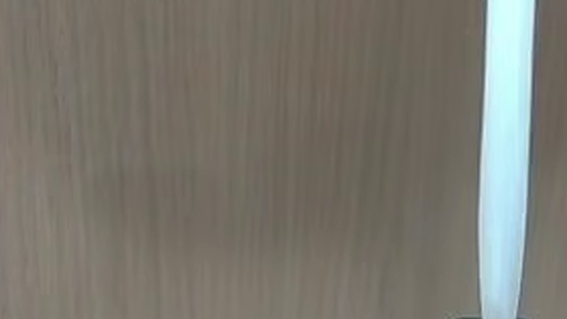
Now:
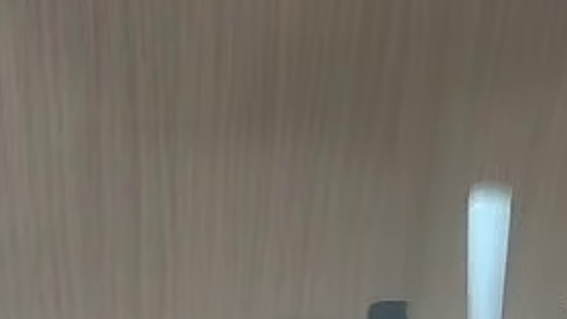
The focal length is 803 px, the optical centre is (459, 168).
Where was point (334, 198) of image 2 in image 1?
[344, 298]
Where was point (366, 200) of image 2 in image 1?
[375, 297]
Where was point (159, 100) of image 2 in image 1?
[179, 223]
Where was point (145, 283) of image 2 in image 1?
out of view
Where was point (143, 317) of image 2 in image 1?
out of view
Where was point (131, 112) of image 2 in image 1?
[153, 236]
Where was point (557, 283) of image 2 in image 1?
out of view
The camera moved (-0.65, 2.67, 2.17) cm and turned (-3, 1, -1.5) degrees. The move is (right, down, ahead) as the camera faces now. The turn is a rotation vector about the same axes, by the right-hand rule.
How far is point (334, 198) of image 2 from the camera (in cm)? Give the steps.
Match in image 1: (344, 298)
Lens distortion: small
Corrected for the turn = (344, 298) rotated by (3, -1, 1.5) degrees = (328, 252)
Parallax in y = 252 - 198 = 54 px
Pixels from centre = 252 - 168 = 84 px
Depth = (focal length × move down - pixels from centre × move ahead) / parallax = (803 × 2.67 - 84 × 2.17) / 54 = (2144.01 - 182.28) / 54 = 1961.73 / 54 = 36.3 cm
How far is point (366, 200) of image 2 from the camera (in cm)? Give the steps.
Match in image 1: (375, 297)
Lens distortion: small
Corrected for the turn = (375, 297) rotated by (3, -1, 1.5) degrees = (359, 252)
Parallax in y = 252 - 200 = 52 px
Pixels from centre = 252 - 168 = 84 px
Depth = (focal length × move down - pixels from centre × move ahead) / parallax = (803 × 2.67 - 84 × 2.17) / 52 = (2144.01 - 182.28) / 52 = 1961.73 / 52 = 37.7 cm
